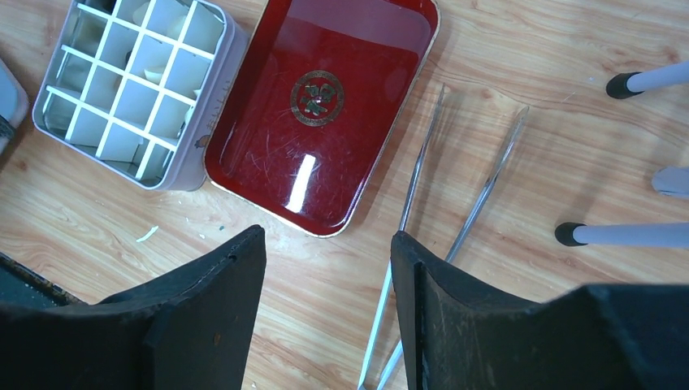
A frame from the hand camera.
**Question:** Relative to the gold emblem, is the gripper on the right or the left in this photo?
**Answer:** right

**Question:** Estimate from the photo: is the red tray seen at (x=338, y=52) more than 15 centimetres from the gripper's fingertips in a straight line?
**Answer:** Yes.

